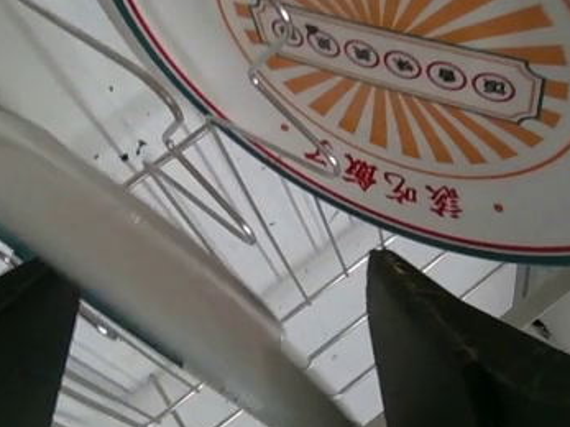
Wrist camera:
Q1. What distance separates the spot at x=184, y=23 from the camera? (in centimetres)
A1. The depth is 20.9 centimetres.

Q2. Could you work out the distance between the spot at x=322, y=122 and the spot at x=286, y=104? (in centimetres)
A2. Around 1.4 centimetres, point to point.

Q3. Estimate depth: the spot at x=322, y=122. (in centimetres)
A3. 22.9 centimetres or so.

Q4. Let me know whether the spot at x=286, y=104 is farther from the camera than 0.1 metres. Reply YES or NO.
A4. YES

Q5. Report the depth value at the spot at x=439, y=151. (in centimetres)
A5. Depth: 20.6 centimetres.

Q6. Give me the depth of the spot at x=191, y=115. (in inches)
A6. It's roughly 11.0 inches from the lens.

